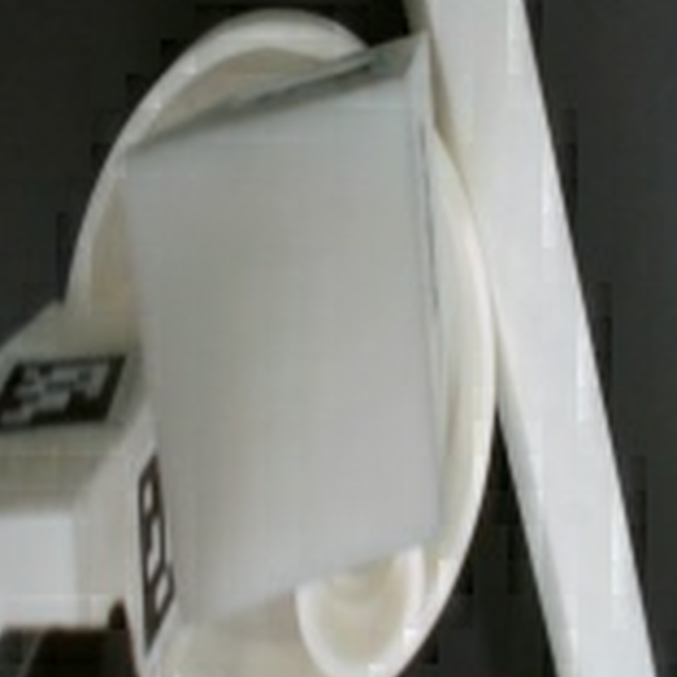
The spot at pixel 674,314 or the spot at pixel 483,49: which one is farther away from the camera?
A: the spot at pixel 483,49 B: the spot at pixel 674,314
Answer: B
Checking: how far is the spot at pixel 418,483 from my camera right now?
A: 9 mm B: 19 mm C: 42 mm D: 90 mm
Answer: D
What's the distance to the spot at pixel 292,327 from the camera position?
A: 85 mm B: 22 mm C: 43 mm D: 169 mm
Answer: A
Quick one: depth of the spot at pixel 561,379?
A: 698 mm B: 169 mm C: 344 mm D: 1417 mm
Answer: B
